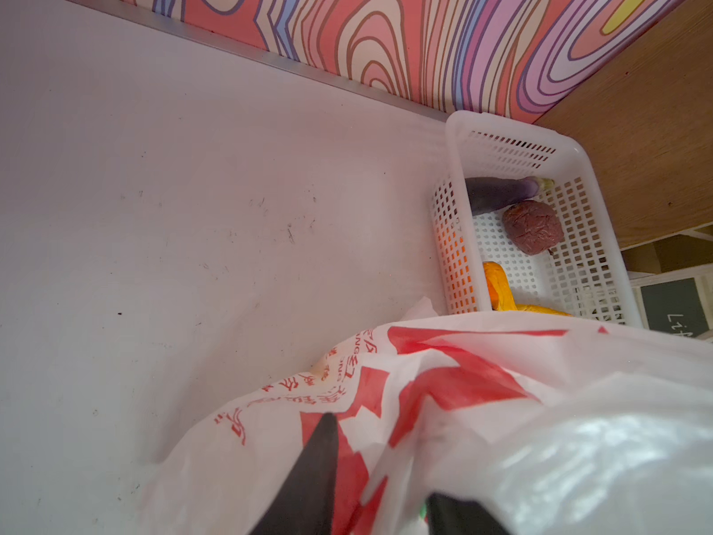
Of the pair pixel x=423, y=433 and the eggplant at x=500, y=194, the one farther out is the eggplant at x=500, y=194.
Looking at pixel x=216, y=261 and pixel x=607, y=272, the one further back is pixel x=607, y=272.
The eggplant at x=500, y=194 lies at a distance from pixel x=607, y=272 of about 7.1 inches.
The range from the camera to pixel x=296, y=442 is 6.1 inches.
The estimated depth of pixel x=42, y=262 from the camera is 10.4 inches.
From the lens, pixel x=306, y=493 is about 2.6 inches away.
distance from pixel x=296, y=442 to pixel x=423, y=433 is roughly 2.9 inches
